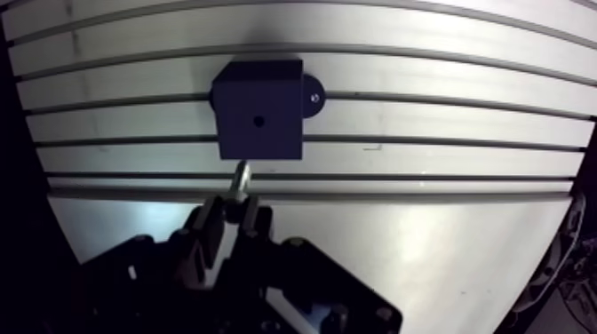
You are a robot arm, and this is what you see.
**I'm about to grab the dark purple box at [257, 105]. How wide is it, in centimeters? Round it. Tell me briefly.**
7 cm

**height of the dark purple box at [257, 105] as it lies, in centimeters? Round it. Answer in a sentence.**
Its top is 7 cm up.

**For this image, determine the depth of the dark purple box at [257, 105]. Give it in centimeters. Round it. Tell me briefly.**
Around 28 cm.

